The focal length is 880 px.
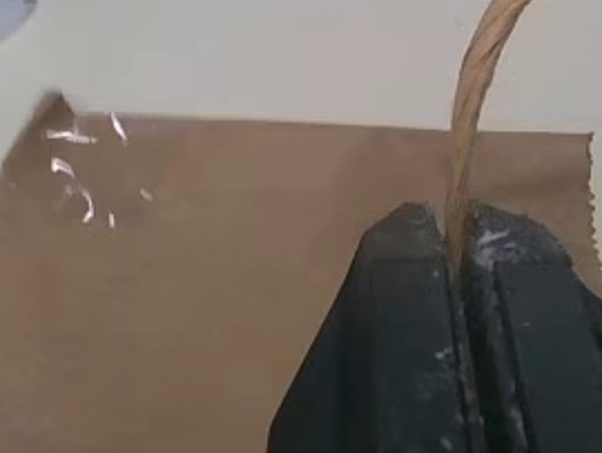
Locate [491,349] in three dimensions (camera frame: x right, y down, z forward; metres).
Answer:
(0.015, 0.009, 0.068)

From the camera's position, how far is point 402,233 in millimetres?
83

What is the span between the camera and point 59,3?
0.556 metres

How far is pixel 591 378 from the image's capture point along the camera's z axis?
0.212 ft

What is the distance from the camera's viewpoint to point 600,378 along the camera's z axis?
0.213ft

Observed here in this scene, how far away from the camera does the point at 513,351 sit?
0.218 ft

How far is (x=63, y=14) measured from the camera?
0.538m

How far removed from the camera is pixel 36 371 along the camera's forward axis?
298mm

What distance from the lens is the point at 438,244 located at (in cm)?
8.1

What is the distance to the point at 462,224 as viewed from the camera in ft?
0.283
